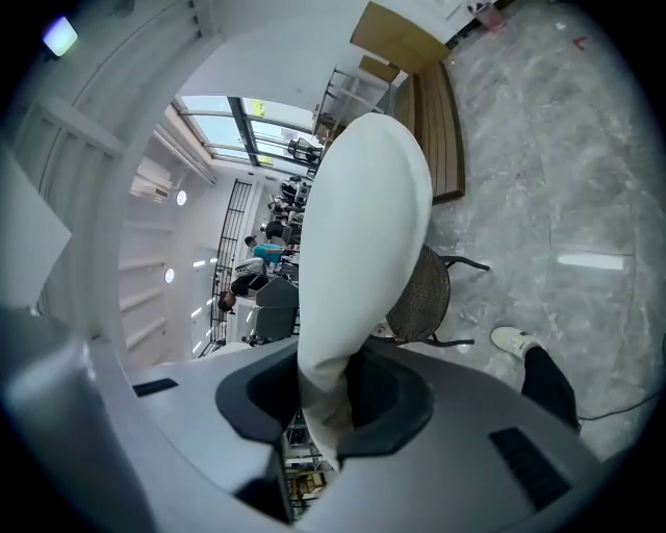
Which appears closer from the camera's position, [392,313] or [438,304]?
[438,304]

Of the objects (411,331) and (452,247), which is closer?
(411,331)

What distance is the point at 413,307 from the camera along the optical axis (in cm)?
61.5

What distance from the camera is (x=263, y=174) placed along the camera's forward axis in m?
5.62

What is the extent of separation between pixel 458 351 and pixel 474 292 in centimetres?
34.0

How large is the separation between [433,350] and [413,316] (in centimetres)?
48.7

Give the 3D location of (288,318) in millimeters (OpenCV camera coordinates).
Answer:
(-502, 629, 1737)

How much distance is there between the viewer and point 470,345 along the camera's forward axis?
61.2cm

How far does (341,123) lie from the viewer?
2.23m

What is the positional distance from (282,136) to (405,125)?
3957mm

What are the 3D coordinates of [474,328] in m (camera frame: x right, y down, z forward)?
(0.745, 0.340, 0.625)

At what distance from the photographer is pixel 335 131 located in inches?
90.49

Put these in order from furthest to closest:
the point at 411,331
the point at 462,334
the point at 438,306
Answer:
the point at 462,334
the point at 411,331
the point at 438,306

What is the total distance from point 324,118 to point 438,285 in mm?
3167

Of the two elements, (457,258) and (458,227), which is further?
(458,227)

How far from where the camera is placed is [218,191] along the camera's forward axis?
5554 mm

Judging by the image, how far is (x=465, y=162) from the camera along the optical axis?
772 millimetres

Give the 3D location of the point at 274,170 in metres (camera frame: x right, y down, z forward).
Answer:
(-2.354, -3.810, 5.644)

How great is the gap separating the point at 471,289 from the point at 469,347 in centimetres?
30.9

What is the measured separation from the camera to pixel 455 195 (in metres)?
0.82

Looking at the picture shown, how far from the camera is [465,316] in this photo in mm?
688

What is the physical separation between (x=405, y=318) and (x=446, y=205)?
0.86 m

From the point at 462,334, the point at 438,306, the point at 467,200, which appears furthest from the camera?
the point at 467,200
